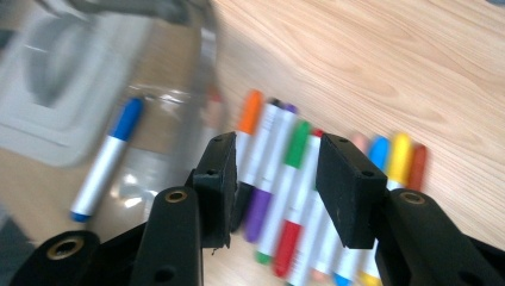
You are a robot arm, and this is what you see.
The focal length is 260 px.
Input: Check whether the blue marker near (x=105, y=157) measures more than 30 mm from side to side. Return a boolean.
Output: False
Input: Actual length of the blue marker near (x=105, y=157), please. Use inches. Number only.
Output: 5.4
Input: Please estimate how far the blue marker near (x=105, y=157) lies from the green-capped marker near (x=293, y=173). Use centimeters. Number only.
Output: 19.1
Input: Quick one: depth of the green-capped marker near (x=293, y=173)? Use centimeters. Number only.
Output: 24.0
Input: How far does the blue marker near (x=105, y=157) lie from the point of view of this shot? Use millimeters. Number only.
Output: 265
